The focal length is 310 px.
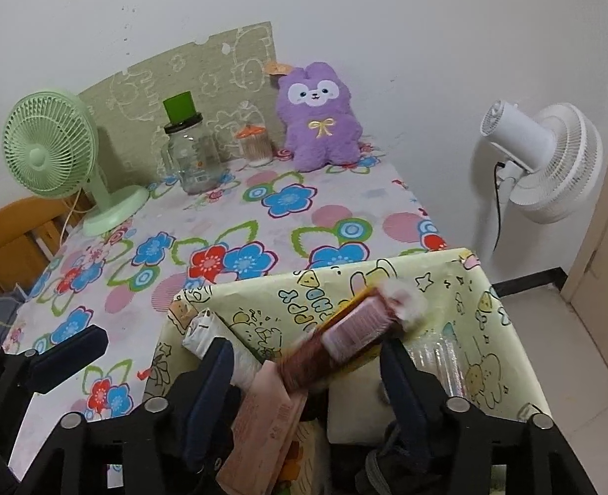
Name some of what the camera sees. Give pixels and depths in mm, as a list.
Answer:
- purple plush bunny [321,118]: 492 mm
- yellow cartoon-print storage box [482,305]: 148 mm

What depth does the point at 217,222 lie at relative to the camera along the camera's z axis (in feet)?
1.47

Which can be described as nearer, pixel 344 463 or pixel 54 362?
pixel 54 362

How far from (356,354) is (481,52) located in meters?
0.74

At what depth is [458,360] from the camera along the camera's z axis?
0.563 feet

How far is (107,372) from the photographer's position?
0.26m

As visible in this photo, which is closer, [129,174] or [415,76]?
[415,76]

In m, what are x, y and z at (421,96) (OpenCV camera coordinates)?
(0.258, -0.340, 0.585)

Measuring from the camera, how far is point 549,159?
45.4 centimetres

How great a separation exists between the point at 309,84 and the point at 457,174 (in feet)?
1.47

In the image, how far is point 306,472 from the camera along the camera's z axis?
0.13 meters

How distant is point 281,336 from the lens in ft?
0.67

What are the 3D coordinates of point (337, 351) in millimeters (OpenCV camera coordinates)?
(13, 41, 117)

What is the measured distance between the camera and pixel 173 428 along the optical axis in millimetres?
68

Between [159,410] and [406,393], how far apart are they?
72 millimetres

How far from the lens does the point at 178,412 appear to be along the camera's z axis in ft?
0.24

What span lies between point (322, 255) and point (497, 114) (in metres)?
0.47

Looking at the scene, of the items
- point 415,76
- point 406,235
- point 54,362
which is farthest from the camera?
point 415,76
